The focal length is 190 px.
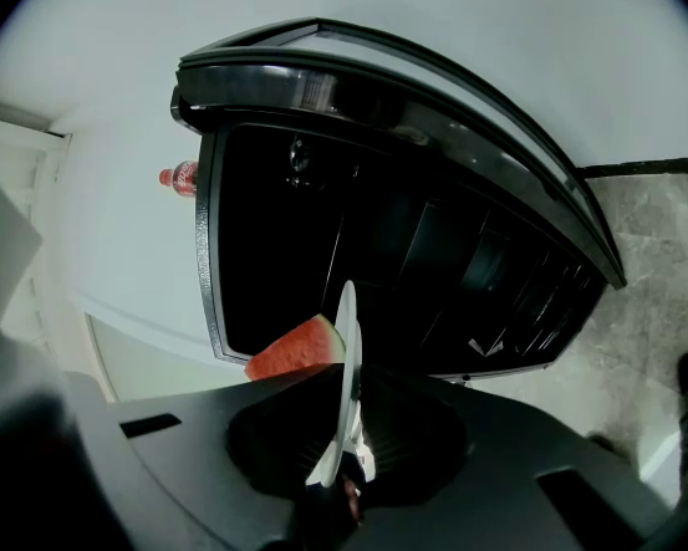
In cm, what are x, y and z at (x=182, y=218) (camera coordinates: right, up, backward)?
(-51.7, 17.9, -48.5)

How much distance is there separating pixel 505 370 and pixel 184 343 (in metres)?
1.15

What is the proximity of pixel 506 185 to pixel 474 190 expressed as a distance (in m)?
0.04

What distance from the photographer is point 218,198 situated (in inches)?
7.02

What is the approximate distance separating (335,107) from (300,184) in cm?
12.6

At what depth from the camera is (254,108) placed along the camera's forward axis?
126mm

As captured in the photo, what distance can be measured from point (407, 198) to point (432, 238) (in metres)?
0.14

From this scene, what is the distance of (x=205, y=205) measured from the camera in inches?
7.08

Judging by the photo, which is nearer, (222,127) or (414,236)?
(222,127)

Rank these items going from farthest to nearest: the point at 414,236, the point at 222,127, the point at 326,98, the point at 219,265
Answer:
1. the point at 414,236
2. the point at 219,265
3. the point at 222,127
4. the point at 326,98

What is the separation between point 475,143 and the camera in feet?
0.38

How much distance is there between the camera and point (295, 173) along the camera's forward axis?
0.709 feet

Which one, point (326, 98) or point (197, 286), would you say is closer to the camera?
point (326, 98)

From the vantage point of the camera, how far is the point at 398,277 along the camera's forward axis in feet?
1.83

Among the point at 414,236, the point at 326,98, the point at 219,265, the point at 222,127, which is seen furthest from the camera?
the point at 414,236

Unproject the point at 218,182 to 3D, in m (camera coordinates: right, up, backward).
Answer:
(-0.136, 0.099, -0.170)

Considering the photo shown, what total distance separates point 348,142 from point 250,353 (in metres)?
0.33

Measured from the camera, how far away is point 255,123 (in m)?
0.14

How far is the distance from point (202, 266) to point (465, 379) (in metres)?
0.54

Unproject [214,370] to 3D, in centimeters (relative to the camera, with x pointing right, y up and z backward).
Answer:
(-58.1, -42.1, -70.4)

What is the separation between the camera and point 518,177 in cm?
12.9

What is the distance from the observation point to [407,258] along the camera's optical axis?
531 mm
